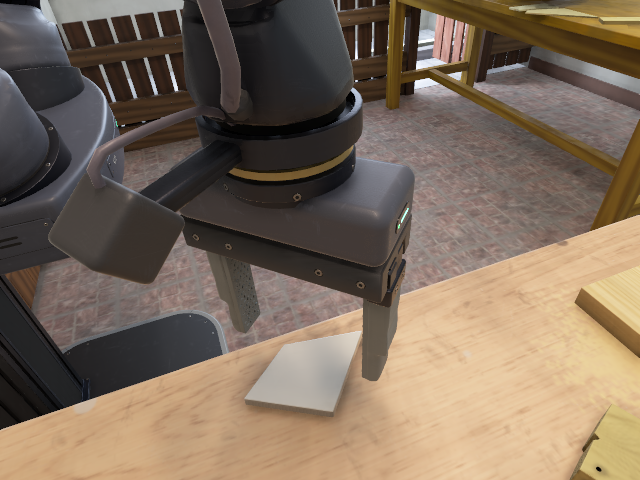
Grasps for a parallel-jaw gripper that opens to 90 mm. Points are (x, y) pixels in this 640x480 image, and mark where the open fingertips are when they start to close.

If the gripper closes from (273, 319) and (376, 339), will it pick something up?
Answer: No

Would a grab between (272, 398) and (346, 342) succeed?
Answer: No

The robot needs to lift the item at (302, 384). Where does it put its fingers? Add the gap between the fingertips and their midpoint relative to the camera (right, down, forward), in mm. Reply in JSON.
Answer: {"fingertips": [[261, 355], [362, 384]], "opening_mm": 79, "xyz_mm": [-7, 94, 304]}

